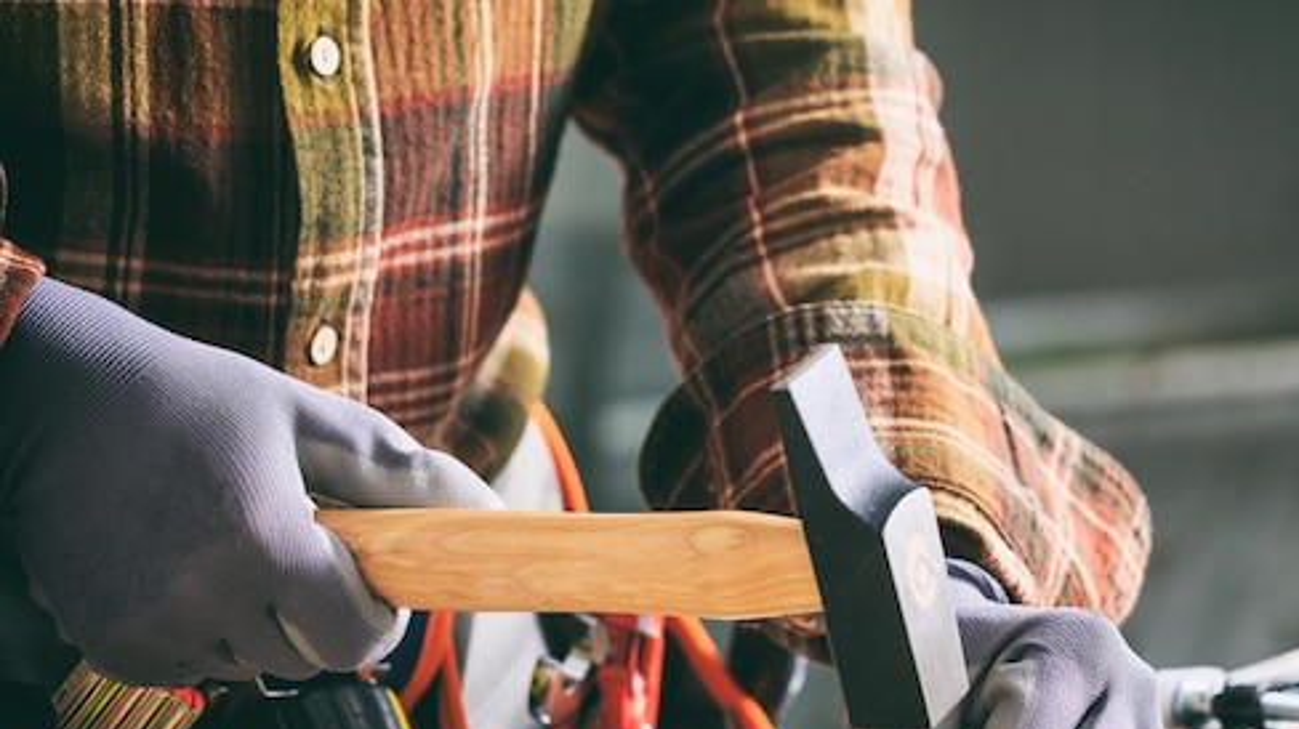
<question>Seen from the camera, which is farther off, the spot at (x=491, y=727) or the wooden hammer handle near (x=584, y=562)?</question>
<answer>The spot at (x=491, y=727).</answer>
<question>Work out whether the spot at (x=629, y=719) or the spot at (x=302, y=549) is the more distant one.</question>
<answer>The spot at (x=629, y=719).</answer>
<question>How far does the hammer lie from the point of view of this shot?</question>
<answer>33.1 in.</answer>
<question>Report the point-to-point distance between the wooden hammer handle near (x=584, y=562) and the spot at (x=491, y=727).</question>
<answer>13.6 in.</answer>
<question>Determine whether the spot at (x=246, y=118) is located at a distance greater than 17 in from the camera. Answer yes or no.</question>
<answer>Yes.</answer>
